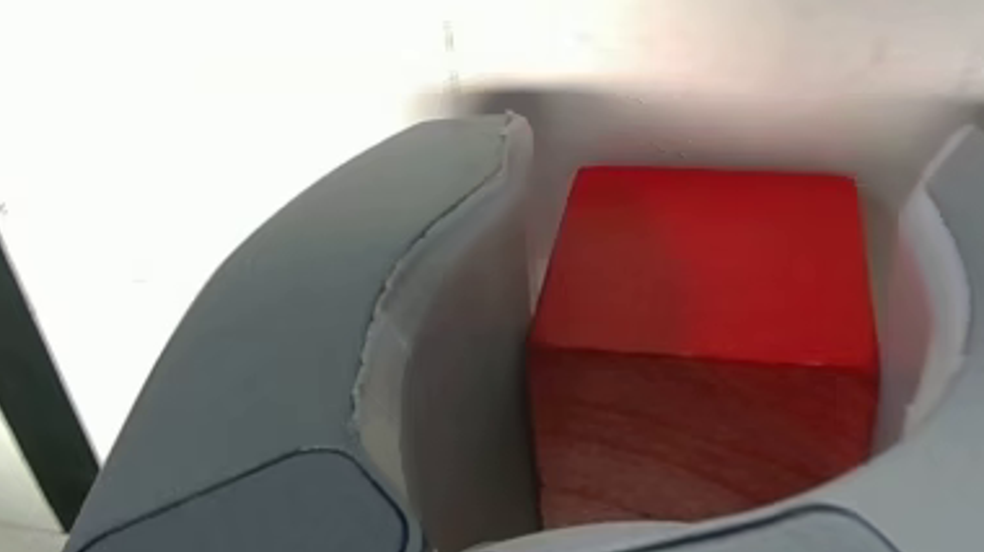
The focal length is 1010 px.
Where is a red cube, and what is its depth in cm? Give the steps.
Pixel: (708, 327)
Edges: (530, 350), (874, 332)
Size in pixels = √((874 - 530)² + (350 - 332)²) = 344 px
Real size ≈ 3.9 cm
Distance = focal length × real size / size in pixels = 1010 × 3.9 / 344 = 11.5 cm
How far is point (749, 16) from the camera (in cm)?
13.2
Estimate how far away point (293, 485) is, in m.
0.074
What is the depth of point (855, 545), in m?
0.061
